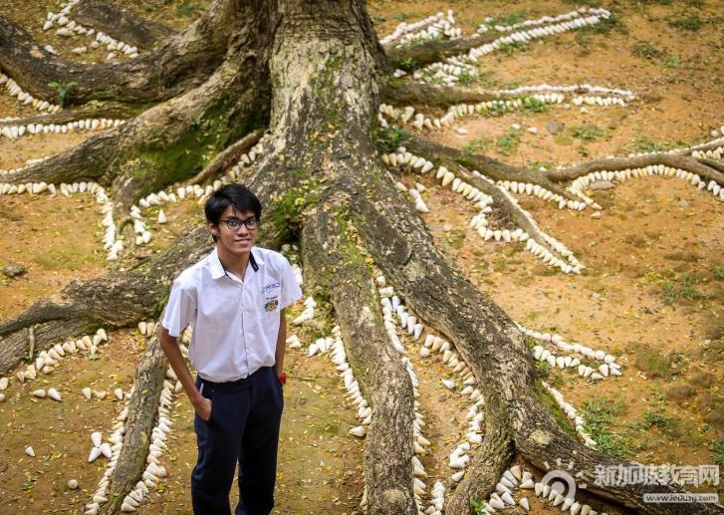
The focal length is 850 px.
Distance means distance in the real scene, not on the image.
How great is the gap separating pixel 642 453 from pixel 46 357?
3.82 metres

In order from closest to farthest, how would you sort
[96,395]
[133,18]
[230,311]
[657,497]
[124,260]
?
1. [230,311]
2. [657,497]
3. [96,395]
4. [124,260]
5. [133,18]

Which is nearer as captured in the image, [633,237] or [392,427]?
[392,427]

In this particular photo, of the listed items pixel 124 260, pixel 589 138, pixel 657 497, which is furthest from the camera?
pixel 589 138

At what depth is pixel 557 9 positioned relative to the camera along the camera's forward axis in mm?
10930

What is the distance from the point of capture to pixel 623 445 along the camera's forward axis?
5.18 m

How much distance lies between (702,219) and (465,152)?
2146 millimetres

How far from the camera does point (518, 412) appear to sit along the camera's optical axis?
199 inches

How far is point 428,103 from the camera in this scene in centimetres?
851

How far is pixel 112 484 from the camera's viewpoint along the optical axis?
15.4 feet

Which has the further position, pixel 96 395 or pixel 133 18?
pixel 133 18

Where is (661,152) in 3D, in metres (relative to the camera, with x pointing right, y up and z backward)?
(2.84, 0.99, -8.09)

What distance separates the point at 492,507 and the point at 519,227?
2.98 metres

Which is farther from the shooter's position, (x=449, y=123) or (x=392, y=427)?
(x=449, y=123)

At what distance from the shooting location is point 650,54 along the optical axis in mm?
10062

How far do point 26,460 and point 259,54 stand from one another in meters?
4.10

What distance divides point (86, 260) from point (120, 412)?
1.82m

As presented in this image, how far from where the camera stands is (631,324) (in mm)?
6203

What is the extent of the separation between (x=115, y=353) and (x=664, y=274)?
419 cm

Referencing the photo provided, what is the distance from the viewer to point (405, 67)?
29.6 feet

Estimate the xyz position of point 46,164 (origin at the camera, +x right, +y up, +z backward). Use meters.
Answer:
(-2.77, 0.81, -7.48)

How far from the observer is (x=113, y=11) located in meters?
10.2

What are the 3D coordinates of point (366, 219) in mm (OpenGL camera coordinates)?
(37, 281, -6348)
